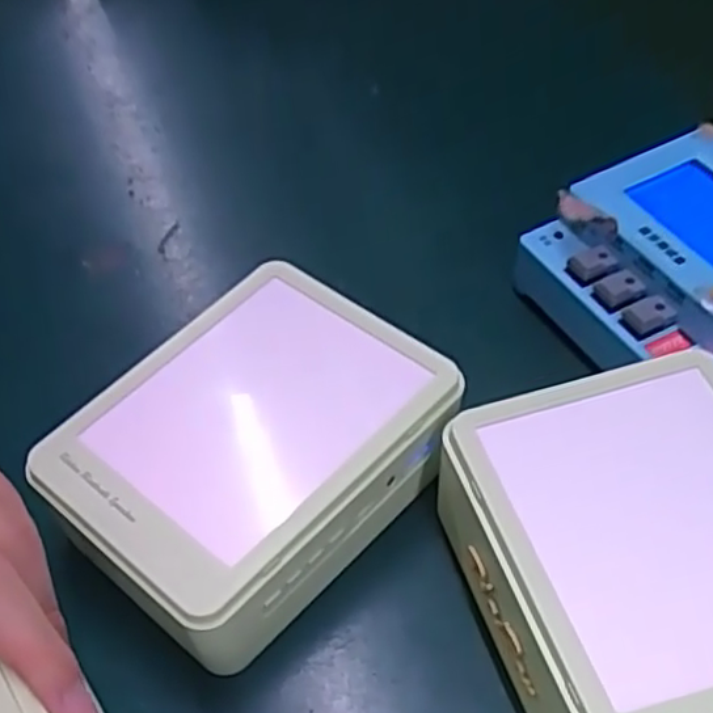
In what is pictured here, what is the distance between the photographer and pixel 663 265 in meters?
0.361

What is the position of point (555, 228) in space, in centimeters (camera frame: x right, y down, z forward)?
(8.5, -5.1, 39.6)

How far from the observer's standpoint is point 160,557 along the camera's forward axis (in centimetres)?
25.9

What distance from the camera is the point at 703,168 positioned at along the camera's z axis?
40.2 cm

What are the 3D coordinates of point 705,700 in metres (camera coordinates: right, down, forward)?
(0.098, 0.099, 0.227)

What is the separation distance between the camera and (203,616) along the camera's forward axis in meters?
0.245

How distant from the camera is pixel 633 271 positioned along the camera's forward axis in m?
0.368

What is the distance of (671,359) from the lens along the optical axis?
312mm

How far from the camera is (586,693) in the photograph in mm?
229

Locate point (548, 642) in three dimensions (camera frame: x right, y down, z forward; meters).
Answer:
(0.057, 0.088, 0.240)

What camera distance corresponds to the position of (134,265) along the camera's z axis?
1.724ft

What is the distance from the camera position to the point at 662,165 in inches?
15.88
